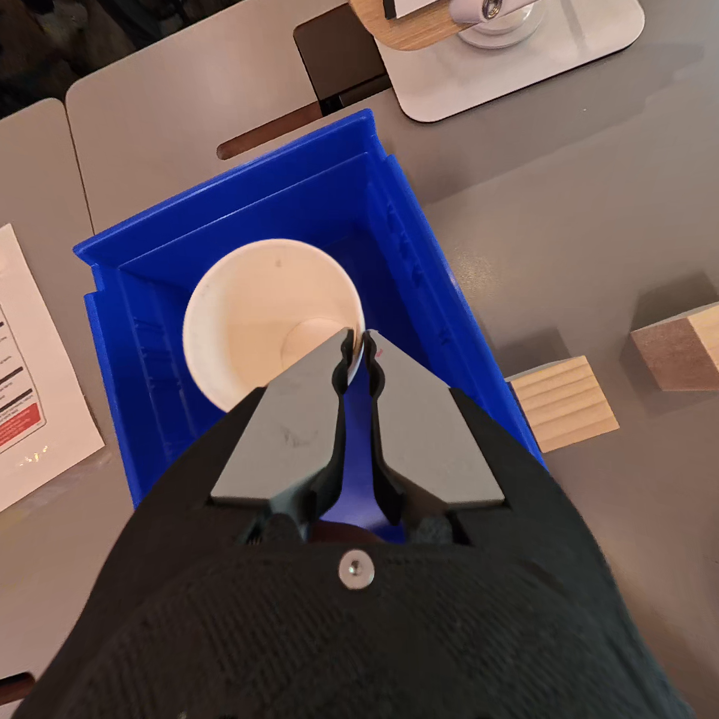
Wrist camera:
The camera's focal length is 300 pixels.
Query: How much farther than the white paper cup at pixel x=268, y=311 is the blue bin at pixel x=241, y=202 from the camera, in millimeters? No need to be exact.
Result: 40
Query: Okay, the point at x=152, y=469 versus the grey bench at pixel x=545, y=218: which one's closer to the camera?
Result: point at x=152, y=469
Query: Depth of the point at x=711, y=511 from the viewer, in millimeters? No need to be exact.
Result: 223
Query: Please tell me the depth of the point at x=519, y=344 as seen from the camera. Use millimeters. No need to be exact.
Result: 255
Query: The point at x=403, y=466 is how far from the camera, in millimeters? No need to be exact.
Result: 71
